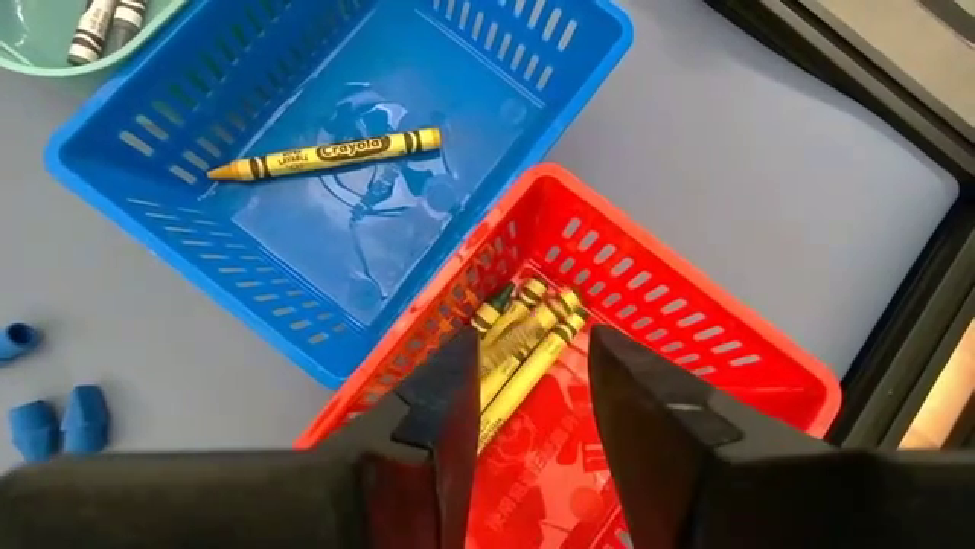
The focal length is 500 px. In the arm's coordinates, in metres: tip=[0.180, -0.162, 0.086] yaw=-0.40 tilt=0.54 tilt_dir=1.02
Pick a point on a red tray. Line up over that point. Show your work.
Red tray: at (556, 235)
Where the gripper would land: (495, 357)
Error right in the picture ≈ 0.020 m
Error up in the picture ≈ 0.042 m
Picture right, in the arm's axes = (cos(yaw), sin(yaw)) = (cos(-0.40), sin(-0.40)) = (0.921, -0.389)
Picture up, in the arm's axes = (-sin(yaw), cos(yaw)) = (0.389, 0.921)
Move = error right × picture right + error up × picture up = 0.020 × (0.921, -0.389) + 0.042 × (0.389, 0.921) = (0.035, 0.031) m
New position = tip + move = (0.180, -0.162) + (0.035, 0.031) = (0.215, -0.131) m
Length of the move = √(0.035² + 0.031²) = 0.047 m
Already lined up (within 0.02 m)? 0.047 ≥ 0.02, so no
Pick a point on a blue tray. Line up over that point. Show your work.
Blue tray: at (268, 75)
Where the gripper would land: (495, 357)
Error right in the picture ≈ -0.087 m
Error up in the picture ≈ 0.106 m
Picture right, in the arm's axes = (cos(yaw), sin(yaw)) = (cos(-0.40), sin(-0.40)) = (0.921, -0.389)
Picture up, in the arm's axes = (-sin(yaw), cos(yaw)) = (0.389, 0.921)
Move = error right × picture right + error up × picture up = -0.087 × (0.921, -0.389) + 0.106 × (0.389, 0.921) = (-0.039, 0.131) m
New position = tip + move = (0.180, -0.162) + (-0.039, 0.131) = (0.141, -0.031) m
Length of the move = √((-0.039)² + 0.131²) = 0.137 m
Already lined up (within 0.02 m)? 0.137 ≥ 0.02, so no
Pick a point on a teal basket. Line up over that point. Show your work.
Teal basket: at (28, 51)
Where the gripper would land: (495, 357)
Error right in the picture ≈ -0.182 m
Error up in the picture ≈ 0.117 m
Picture right, in the arm's axes = (cos(yaw), sin(yaw)) = (cos(-0.40), sin(-0.40)) = (0.921, -0.389)
Picture up, in the arm's axes = (-sin(yaw), cos(yaw)) = (0.389, 0.921)
Move = error right × picture right + error up × picture up = -0.182 × (0.921, -0.389) + 0.117 × (0.389, 0.921) = (-0.122, 0.179) m
New position = tip + move = (0.180, -0.162) + (-0.122, 0.179) = (0.058, 0.017) m
Length of the move = √((-0.122)² + 0.179²) = 0.217 m
Already lined up (within 0.02 m)? 0.217 ≥ 0.02, so no
